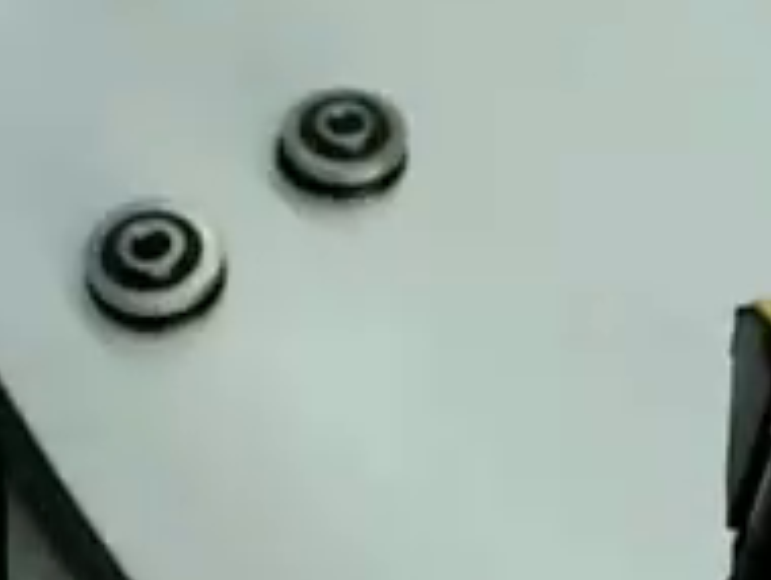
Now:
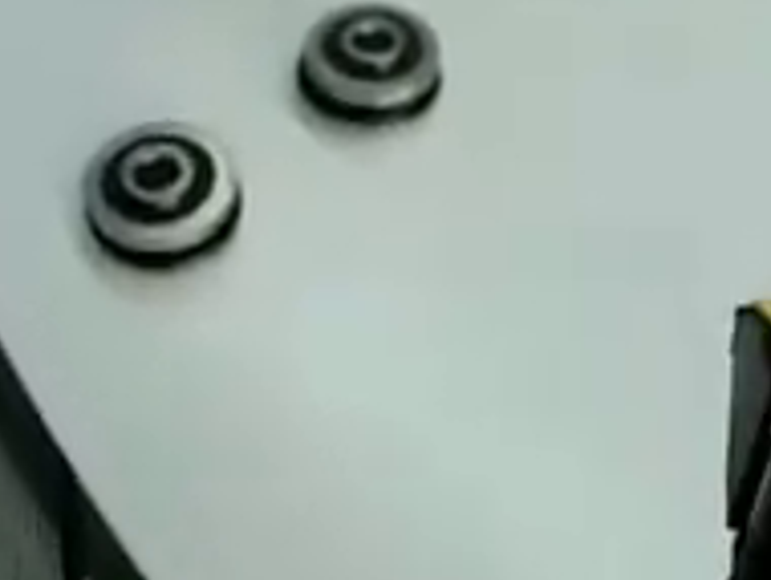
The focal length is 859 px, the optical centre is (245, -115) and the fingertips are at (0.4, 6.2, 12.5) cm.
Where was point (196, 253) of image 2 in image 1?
[186, 317]
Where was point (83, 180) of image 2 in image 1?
[82, 251]
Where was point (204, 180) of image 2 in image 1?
[193, 252]
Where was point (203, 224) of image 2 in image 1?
[192, 291]
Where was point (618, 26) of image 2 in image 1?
[581, 100]
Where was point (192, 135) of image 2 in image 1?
[181, 211]
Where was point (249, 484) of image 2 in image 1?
[241, 524]
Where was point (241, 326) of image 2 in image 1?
[231, 383]
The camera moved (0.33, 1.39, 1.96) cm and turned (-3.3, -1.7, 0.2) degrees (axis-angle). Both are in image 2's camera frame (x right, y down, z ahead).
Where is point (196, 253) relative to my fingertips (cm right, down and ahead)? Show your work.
Match in image 1: (186, 317)
Lens distortion: too large to triangulate
Estimated depth ≈ 21.0 cm
Right of the camera ≈ -1.3 cm
Down from the camera ≈ 9.6 cm
Offset = (right, down, depth) - fingertips = (-1.3, 9.6, 21.0) - (0.4, 6.2, 12.5) = (-1.7, 3.4, 8.5) cm
Between the fingers? no
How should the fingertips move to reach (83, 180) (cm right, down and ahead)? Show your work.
Match in image 1: (82, 251)
Lens distortion: too large to triangulate
Estimated depth ≈ 21.7 cm
Right of the camera ≈ -4.3 cm
Down from the camera ≈ 7.9 cm
Offset = (right, down, depth) - fingertips = (-4.3, 7.9, 21.7) - (0.4, 6.2, 12.5) = (-4.7, 1.7, 9.2) cm
Between the fingers? no
